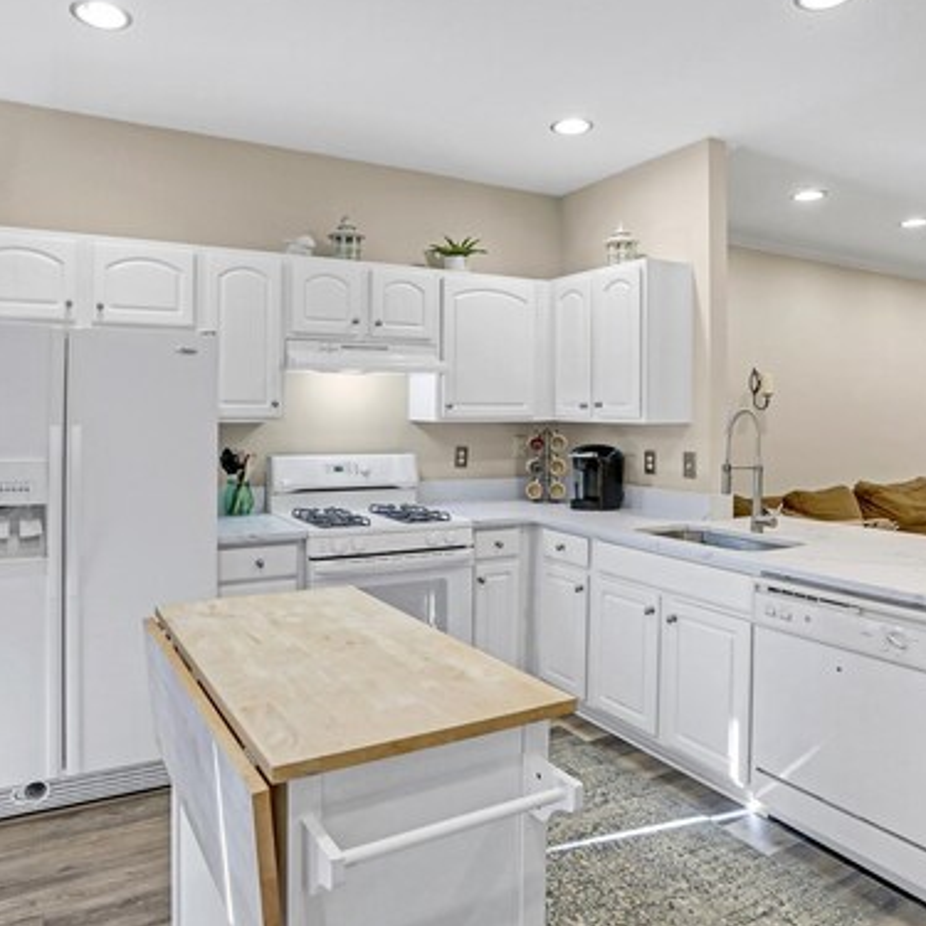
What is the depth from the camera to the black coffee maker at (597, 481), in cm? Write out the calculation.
Edge pixels: (598, 443), (598, 511)
Real size parallel to the image plane ≈ 35.5 cm
Size in pixels = 511 - 443 = 68 px
Focal length ≈ 760 px
Depth = focal length × real size / size in pixels = 760 × 35.5 / 68 = 396.8 cm
